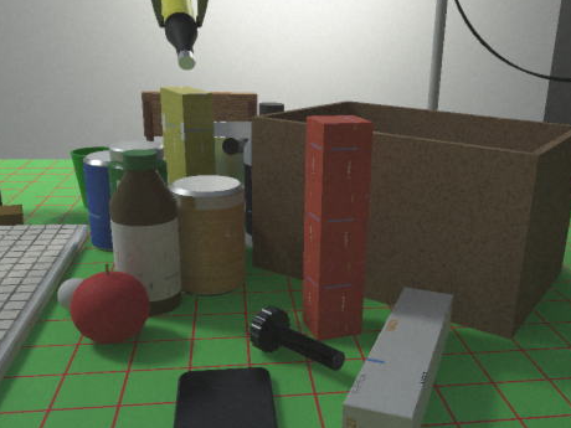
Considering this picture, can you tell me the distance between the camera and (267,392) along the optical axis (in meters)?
0.452

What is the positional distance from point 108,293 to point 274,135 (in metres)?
0.240

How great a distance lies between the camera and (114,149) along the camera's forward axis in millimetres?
669

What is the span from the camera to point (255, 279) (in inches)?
26.59

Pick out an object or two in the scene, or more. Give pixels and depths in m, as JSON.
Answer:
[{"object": "can", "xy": [210, 233], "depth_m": 0.610}, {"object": "box", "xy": [188, 132], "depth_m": 0.814}, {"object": "bottle", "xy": [147, 231], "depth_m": 0.566}, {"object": "block", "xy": [6, 215], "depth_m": 0.811}]

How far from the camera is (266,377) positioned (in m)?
0.472

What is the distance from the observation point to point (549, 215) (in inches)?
22.76

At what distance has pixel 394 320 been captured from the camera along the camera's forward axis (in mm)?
498

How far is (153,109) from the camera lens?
2.332m

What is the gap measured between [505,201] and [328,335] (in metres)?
0.194

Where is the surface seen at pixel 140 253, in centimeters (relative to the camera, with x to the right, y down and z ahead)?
(-13.0, 3.7, 57.2)

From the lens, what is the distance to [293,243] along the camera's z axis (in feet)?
2.197

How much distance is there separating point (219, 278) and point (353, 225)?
0.172 metres

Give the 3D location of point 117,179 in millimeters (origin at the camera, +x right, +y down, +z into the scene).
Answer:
(-177, -36, 673)
